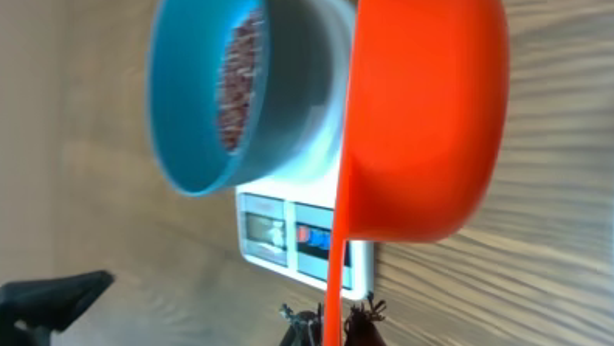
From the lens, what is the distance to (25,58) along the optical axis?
0.966m

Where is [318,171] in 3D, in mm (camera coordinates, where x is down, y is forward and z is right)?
(-1, 353, 9)

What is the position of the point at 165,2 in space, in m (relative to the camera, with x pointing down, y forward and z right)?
(-0.127, 0.379, -0.105)

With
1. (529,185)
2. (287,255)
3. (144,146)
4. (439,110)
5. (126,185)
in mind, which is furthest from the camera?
(126,185)

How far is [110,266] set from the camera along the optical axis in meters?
0.776

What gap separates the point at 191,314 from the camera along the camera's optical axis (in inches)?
22.27

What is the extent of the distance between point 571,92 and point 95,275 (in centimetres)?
38.6

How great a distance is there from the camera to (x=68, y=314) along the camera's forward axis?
442mm

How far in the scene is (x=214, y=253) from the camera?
527mm

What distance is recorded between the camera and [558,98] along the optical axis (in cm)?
24.6

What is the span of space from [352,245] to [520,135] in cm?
13.1

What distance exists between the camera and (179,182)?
1.182 ft

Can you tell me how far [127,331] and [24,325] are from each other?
306 millimetres

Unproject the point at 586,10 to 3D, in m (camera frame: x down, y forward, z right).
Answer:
(-0.080, 0.235, 0.138)

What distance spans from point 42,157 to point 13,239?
0.533 ft

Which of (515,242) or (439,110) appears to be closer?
(439,110)

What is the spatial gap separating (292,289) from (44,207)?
775mm

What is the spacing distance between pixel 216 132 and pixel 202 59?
2.38 inches

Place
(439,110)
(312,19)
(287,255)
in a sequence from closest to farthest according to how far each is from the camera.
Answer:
(439,110)
(312,19)
(287,255)

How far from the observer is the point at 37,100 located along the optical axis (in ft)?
3.251

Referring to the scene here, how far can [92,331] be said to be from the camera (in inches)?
33.12

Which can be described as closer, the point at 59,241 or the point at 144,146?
the point at 144,146

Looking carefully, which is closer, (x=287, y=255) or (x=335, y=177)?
(x=335, y=177)
